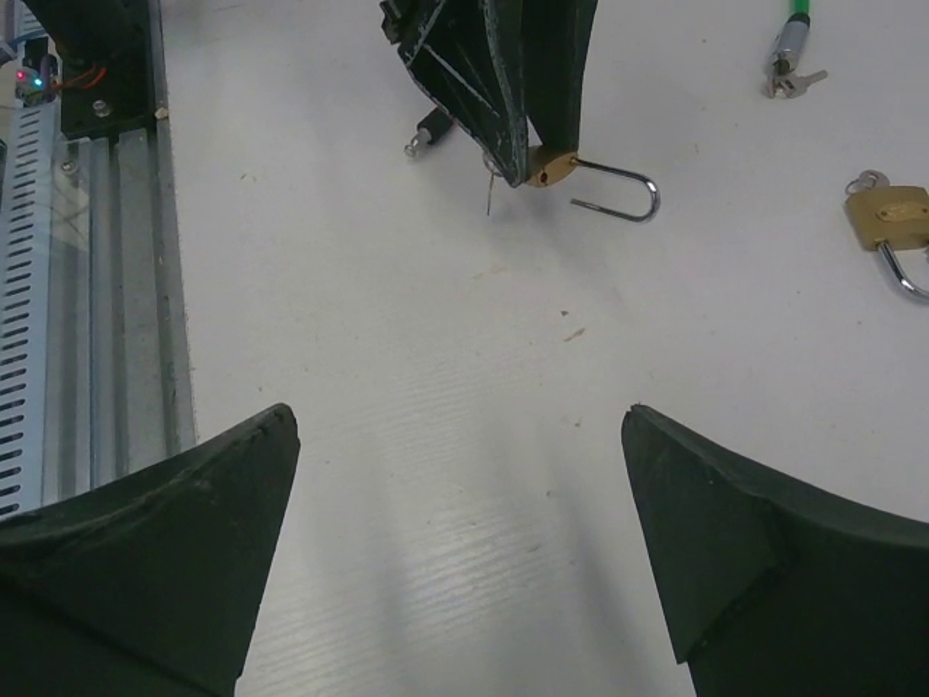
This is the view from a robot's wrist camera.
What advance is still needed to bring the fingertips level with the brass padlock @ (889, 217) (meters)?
About 0.211 meters.

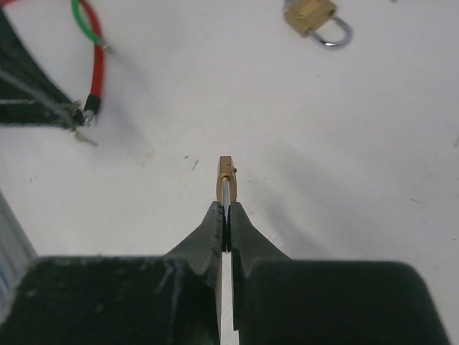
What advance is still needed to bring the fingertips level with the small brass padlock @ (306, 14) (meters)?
About 0.266 meters.

